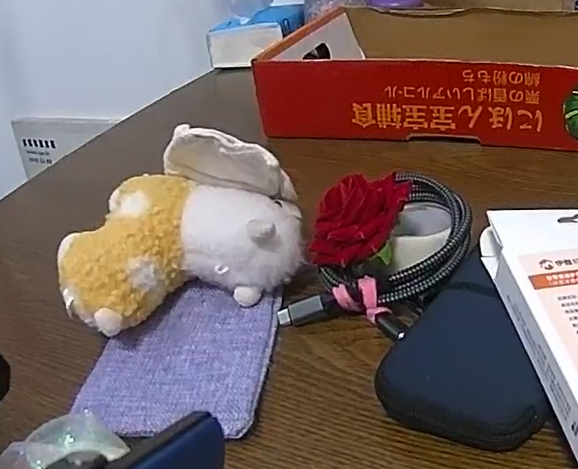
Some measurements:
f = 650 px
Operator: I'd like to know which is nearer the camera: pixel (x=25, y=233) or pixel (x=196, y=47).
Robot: Pixel (x=25, y=233)
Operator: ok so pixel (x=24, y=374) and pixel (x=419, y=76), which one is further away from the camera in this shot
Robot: Pixel (x=419, y=76)
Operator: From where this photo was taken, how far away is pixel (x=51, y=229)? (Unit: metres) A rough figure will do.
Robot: Approx. 0.49 m
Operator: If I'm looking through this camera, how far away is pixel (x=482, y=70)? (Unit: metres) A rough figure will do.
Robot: Approx. 0.46 m
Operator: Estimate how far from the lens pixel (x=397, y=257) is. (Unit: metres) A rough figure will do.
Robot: Approx. 0.33 m
